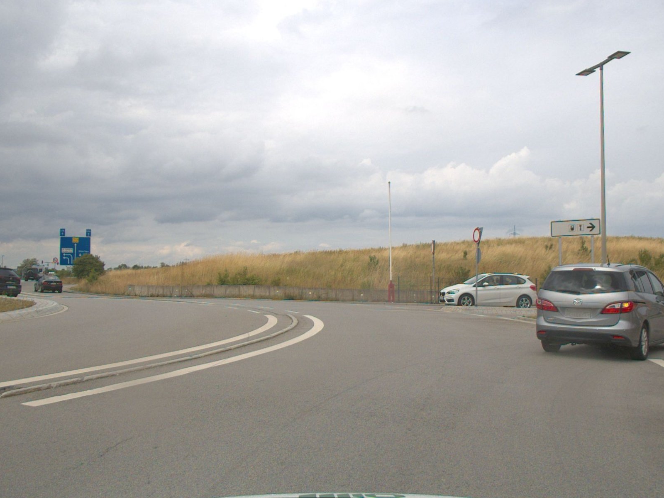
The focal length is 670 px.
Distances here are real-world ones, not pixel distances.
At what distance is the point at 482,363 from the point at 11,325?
11.2 meters

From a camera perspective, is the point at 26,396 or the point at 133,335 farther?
the point at 133,335

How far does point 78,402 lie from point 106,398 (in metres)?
0.31

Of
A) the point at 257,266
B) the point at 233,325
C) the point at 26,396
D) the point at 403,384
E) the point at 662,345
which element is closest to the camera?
the point at 26,396

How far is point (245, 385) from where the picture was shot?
860cm

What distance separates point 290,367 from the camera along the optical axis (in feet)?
32.2

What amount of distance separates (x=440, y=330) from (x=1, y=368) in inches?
421

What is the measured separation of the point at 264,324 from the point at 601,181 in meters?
11.9

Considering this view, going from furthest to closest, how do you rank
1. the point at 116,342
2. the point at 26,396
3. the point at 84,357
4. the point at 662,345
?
the point at 662,345
the point at 116,342
the point at 84,357
the point at 26,396

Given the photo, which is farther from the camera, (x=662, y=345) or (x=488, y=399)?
(x=662, y=345)

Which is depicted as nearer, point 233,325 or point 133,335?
point 133,335

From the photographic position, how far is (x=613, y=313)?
36.3ft

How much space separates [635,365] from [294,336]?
21.9 feet

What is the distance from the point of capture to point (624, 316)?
431 inches

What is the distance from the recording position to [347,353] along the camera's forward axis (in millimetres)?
11790

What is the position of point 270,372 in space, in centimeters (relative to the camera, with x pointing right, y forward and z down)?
(-87, 954, 168)

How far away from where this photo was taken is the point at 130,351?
1151cm

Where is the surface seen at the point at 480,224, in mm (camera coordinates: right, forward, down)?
(5972, 27037, -947)

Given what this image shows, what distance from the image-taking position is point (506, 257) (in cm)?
5053

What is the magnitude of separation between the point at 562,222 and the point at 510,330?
229 inches

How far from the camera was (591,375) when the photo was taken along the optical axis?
31.9 ft

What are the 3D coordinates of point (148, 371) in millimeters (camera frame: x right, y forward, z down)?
(-2589, 9398, 1641)

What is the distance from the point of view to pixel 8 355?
1079 centimetres
